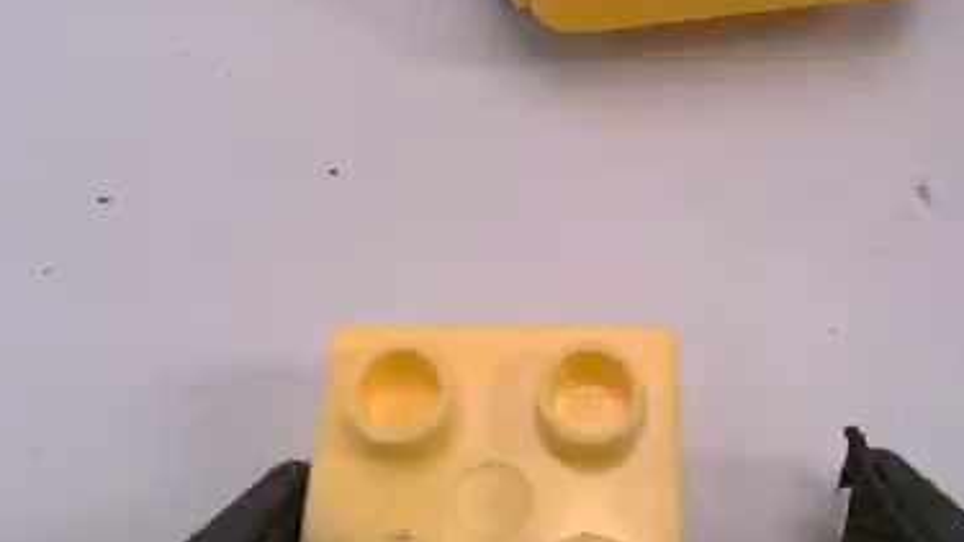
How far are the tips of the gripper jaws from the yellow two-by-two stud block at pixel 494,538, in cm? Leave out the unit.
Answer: 1.7
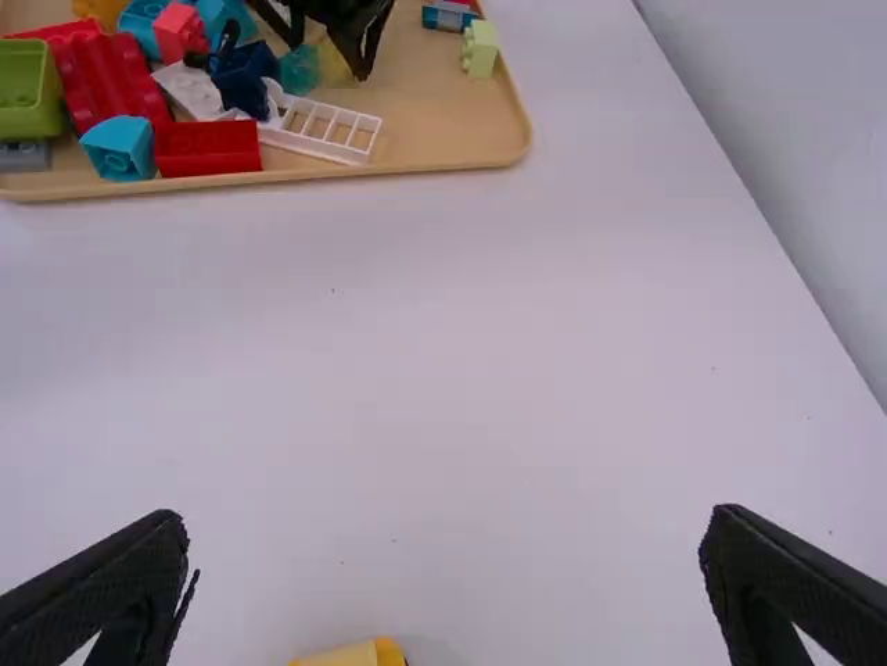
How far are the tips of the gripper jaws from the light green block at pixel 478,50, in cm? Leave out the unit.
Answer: 43.3
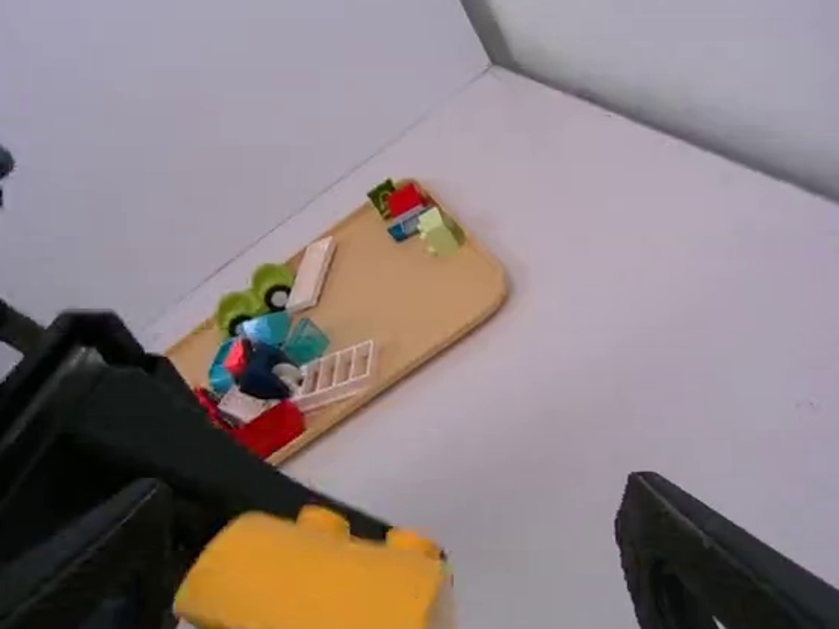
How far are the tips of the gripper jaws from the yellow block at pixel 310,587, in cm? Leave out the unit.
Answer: 2.2
